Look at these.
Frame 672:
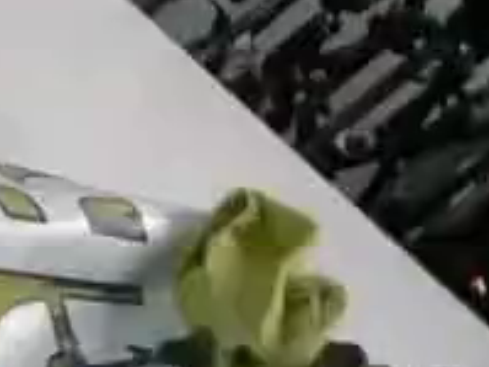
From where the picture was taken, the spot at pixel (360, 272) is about 2 ft away.
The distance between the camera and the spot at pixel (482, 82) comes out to 5 ft.
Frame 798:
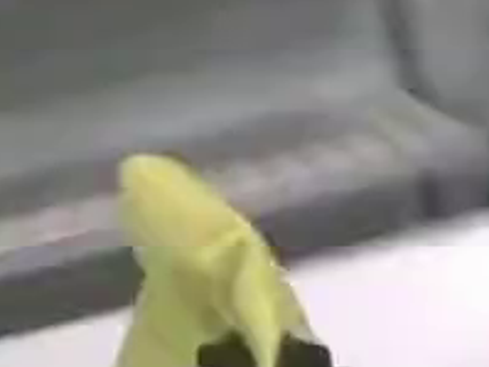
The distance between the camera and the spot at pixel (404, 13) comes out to 4 ft.
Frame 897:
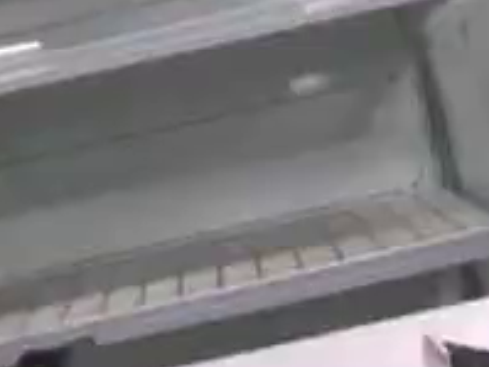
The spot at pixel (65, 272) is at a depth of 5 ft.
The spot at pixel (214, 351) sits 5 ft from the camera.
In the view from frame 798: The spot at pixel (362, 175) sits 4 ft from the camera.
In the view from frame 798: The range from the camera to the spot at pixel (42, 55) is 4 ft.
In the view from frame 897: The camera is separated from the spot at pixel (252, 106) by 5 ft.
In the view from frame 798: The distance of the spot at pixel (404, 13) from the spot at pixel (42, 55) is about 2 ft.
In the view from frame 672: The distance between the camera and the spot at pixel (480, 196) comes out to 5 ft.
